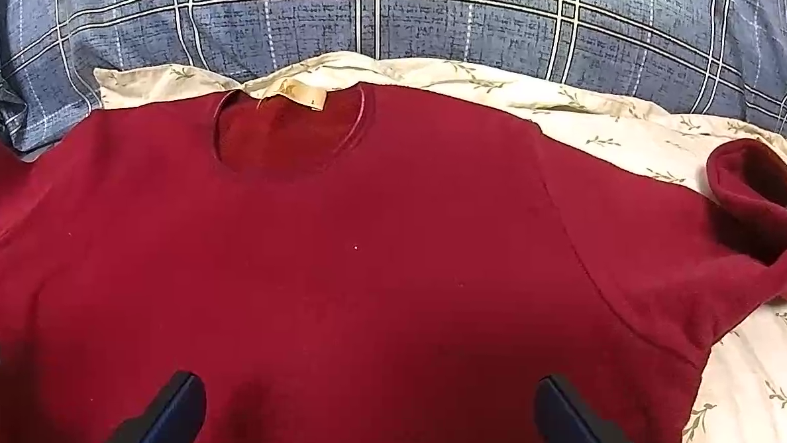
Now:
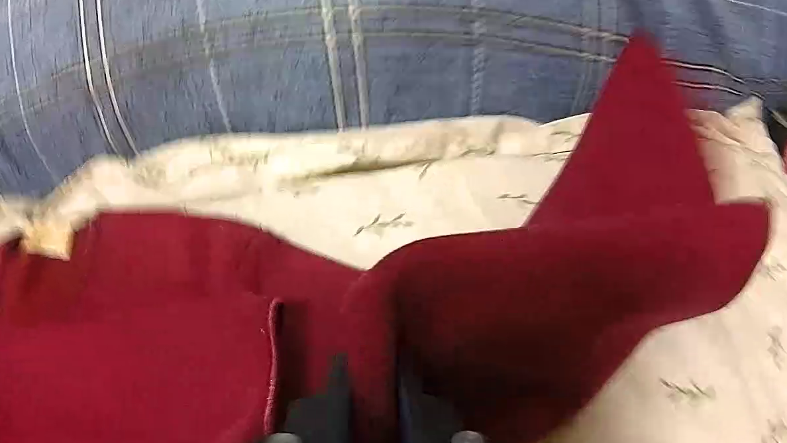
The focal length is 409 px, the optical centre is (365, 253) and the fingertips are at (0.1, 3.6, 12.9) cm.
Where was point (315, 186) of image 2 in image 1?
[544, 111]
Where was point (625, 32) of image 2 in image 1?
[731, 63]
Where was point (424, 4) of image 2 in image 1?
[619, 13]
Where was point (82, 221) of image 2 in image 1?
[336, 90]
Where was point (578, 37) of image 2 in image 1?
[704, 60]
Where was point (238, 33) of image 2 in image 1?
out of view
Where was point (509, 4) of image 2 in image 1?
[667, 28]
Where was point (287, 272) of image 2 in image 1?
[557, 158]
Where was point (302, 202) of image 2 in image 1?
[540, 118]
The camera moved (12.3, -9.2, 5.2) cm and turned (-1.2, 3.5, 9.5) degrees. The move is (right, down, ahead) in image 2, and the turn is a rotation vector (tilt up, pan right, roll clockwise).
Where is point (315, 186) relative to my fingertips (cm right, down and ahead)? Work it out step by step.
Match in image 1: (544, 111)
Lens distortion: too large to triangulate
Depth ≈ 22.0 cm
Right of the camera = (x − centre x) × depth / focal length = (315 − 365) × 22.0 / 409 = -2.7 cm
Down from the camera = (y − centre y) × depth / focal length = (186 − 253) × 22.0 / 409 = -3.6 cm
From the fingertips = (right, down, depth) − fingertips = (-2.7, -3.6, 22.0) − (0.1, 3.6, 12.9) = (-2.8, -7.2, 9.1) cm
Between the fingers? no
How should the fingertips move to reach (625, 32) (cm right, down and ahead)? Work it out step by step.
Match in image 1: (731, 63)
Lens distortion: too large to triangulate
Depth ≈ 19.3 cm
Right of the camera ≈ 16.6 cm
Down from the camera ≈ -14.2 cm
From the fingertips = (right, down, depth) − fingertips = (16.6, -14.2, 19.3) − (0.1, 3.6, 12.9) = (16.5, -17.8, 6.4) cm
Between the fingers? no
